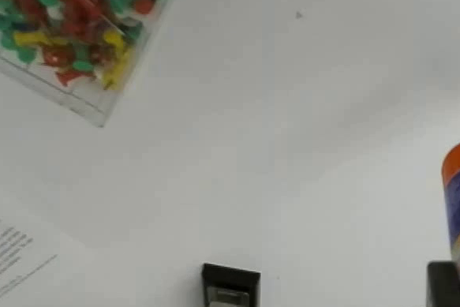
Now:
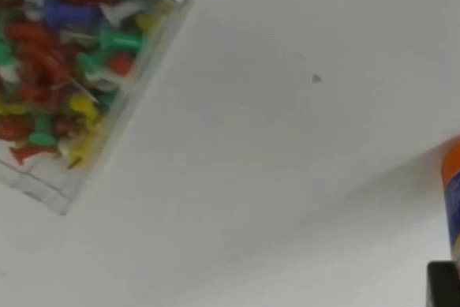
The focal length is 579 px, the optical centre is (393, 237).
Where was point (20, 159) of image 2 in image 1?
[64, 82]
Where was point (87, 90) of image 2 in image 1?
[116, 26]
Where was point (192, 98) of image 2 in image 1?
[200, 30]
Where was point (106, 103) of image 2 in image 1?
[132, 36]
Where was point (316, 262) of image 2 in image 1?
[307, 169]
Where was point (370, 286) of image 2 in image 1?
[352, 190]
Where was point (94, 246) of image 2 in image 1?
[122, 155]
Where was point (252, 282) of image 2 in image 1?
[254, 186]
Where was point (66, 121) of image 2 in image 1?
[100, 51]
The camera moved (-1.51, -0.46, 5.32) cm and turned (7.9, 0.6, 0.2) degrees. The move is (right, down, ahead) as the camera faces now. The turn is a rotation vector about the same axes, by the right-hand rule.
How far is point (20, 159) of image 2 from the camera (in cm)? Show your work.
Same point in image 1: (64, 82)
Lens distortion: small
With the camera's turn undone = (64, 82) rotated by (-7.9, -0.6, -0.2) degrees = (64, 165)
Shift in x = 64 − 20 = 44 px
Pixels from centre = 64 − 393 = -329 px
Depth = (focal length × move right − pixels from centre × move ahead) ÷ shift = (579 × (-1.51) − (-329) × 5.32) ÷ 44 = (-874.29 − (-1750.28)) ÷ 44 = 875.99 ÷ 44 = 19.9 cm
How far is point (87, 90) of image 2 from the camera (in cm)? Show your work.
Same point in image 1: (116, 26)
Lens distortion: small
With the camera's turn undone = (116, 26) rotated by (-7.9, -0.6, -0.2) degrees = (119, 113)
Shift in x = 119 − 87 = 32 px
Pixels from centre = 119 − 393 = -274 px
Depth = (focal length × move right − pixels from centre × move ahead) ÷ shift = (579 × (-1.51) − (-274) × 5.32) ÷ 32 = (-874.29 − (-1457.68)) ÷ 32 = 583.39 ÷ 32 = 18.2 cm
